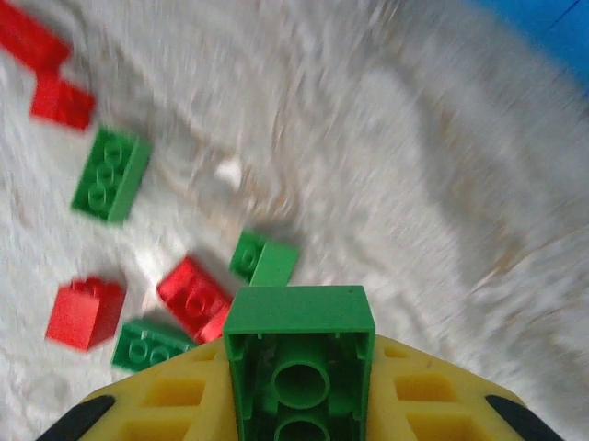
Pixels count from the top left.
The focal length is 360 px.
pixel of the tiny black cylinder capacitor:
tiny black cylinder capacitor not visible
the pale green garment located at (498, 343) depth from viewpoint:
not found
green brick position in the image:
(300, 359)
